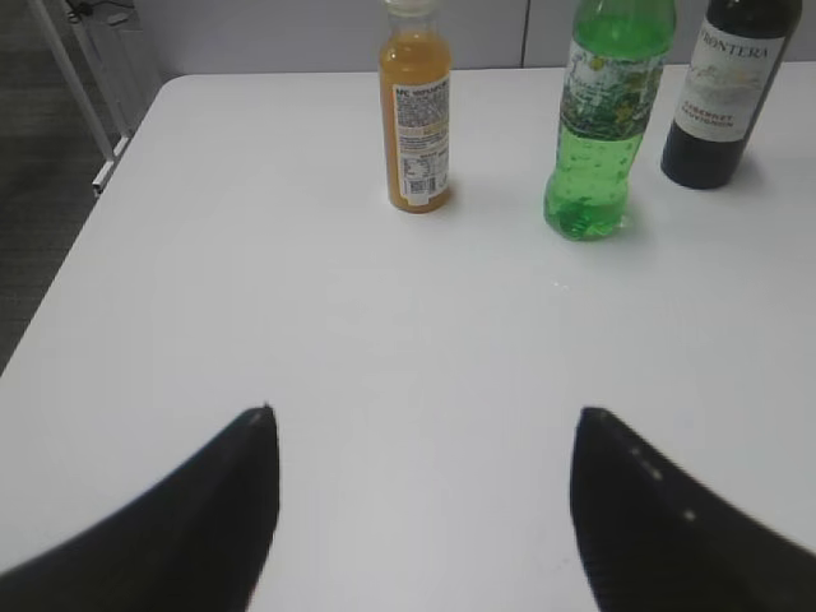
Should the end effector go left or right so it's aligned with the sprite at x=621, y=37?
Right, judging by the image.
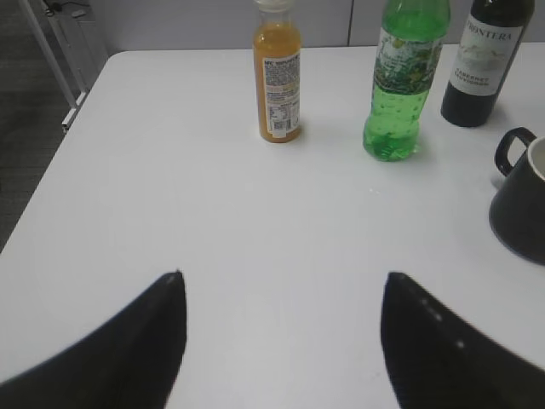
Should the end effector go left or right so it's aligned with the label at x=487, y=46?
Right, judging by the image.
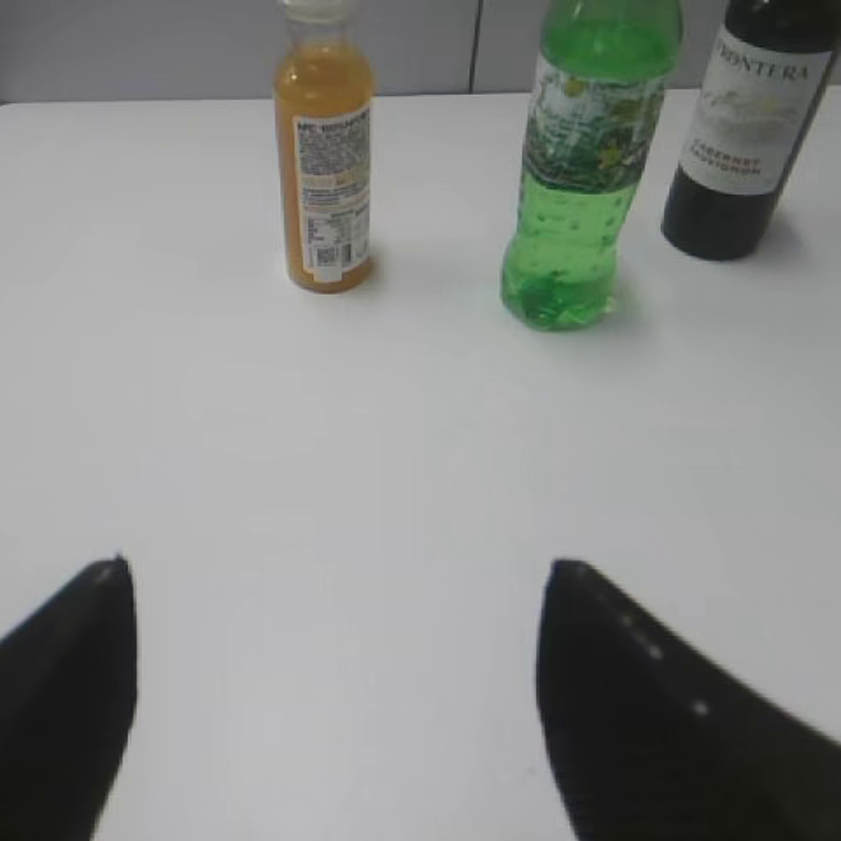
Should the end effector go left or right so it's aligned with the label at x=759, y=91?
Right, judging by the image.
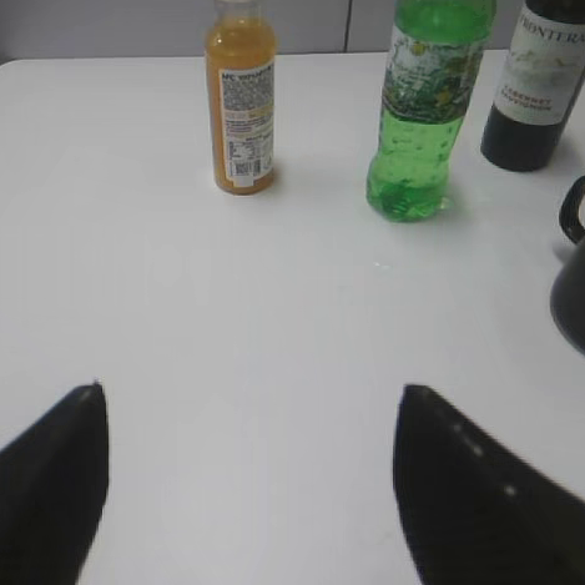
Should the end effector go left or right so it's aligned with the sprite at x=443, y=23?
Right, judging by the image.
